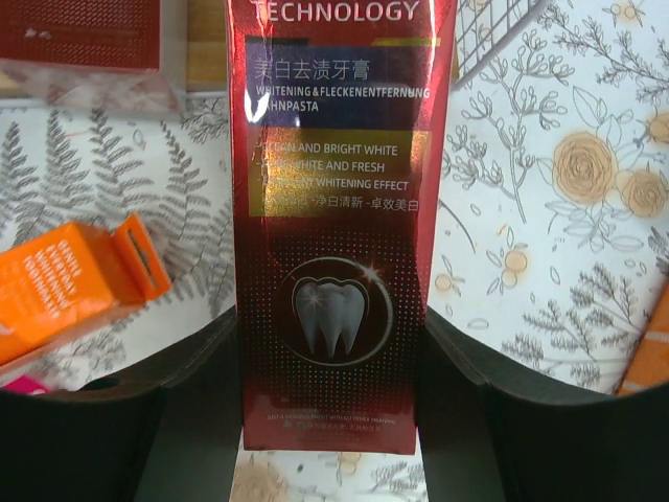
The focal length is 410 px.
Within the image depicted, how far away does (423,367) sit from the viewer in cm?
11.5

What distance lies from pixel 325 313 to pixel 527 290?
15.1cm

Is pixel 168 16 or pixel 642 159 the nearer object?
pixel 168 16

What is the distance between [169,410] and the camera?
6.9cm

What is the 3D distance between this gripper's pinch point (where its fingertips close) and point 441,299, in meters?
0.084

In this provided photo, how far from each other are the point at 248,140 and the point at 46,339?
122 millimetres

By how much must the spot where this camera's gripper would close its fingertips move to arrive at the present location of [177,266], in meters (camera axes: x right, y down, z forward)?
(-0.072, -0.014, 0.042)

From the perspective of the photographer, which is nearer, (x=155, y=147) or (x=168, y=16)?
(x=168, y=16)

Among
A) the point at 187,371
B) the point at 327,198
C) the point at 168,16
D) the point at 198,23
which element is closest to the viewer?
the point at 187,371

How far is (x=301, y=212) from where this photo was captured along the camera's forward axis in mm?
104

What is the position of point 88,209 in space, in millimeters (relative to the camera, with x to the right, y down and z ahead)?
(-112, -21, 186)

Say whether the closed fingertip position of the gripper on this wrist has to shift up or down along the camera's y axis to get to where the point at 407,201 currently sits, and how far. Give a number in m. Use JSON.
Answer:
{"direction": "up", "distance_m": 0.033}

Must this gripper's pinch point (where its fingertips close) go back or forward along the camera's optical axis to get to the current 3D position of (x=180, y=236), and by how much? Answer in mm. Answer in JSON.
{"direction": "forward", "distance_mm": 43}

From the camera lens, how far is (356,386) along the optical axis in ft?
0.379

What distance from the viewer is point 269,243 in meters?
0.106

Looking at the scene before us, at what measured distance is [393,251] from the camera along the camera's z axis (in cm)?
10.6

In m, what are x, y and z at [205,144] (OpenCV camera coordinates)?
(-0.061, -0.052, 0.193)

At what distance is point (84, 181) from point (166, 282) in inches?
2.54

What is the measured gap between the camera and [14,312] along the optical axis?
150 millimetres

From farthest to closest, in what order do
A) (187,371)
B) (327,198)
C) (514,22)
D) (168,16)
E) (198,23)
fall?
(514,22)
(198,23)
(168,16)
(327,198)
(187,371)

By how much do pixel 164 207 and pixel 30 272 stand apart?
0.194ft

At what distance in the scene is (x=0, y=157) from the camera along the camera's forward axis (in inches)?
7.09

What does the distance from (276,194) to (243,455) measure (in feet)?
0.487

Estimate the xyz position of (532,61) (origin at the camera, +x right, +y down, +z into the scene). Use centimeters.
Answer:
(10.6, -10.5, 21.9)

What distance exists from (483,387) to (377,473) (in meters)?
0.159

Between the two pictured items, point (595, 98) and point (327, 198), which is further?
point (595, 98)

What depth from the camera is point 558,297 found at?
8.71 inches
